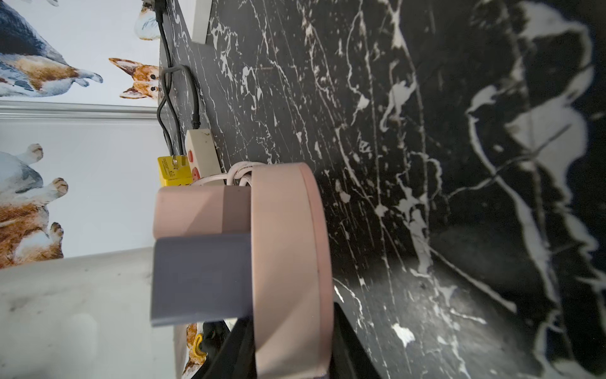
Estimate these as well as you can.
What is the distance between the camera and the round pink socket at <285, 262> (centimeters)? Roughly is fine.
7 cm.
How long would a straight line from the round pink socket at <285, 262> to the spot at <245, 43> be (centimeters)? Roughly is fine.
19 cm.
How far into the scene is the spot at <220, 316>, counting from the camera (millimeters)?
71 mm.
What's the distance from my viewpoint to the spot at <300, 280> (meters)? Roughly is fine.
0.07 m.
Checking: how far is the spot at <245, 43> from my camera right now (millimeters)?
188 mm.
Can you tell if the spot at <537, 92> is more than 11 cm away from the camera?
No.
